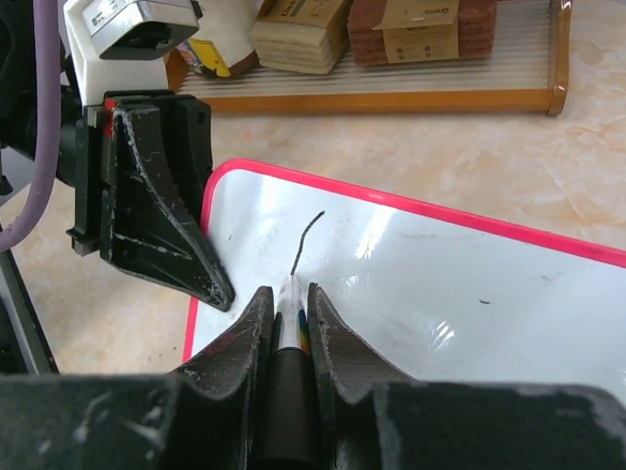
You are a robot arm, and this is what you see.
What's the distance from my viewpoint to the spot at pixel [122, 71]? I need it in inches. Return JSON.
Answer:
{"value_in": 8.8}
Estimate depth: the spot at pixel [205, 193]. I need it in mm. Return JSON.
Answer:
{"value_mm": 249}
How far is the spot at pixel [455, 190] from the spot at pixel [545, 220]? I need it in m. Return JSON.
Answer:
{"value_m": 0.081}
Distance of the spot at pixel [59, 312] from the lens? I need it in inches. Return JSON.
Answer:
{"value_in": 18.1}
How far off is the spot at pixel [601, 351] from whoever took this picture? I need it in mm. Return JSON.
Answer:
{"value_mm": 159}
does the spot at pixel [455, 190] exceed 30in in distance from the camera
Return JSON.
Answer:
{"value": false}
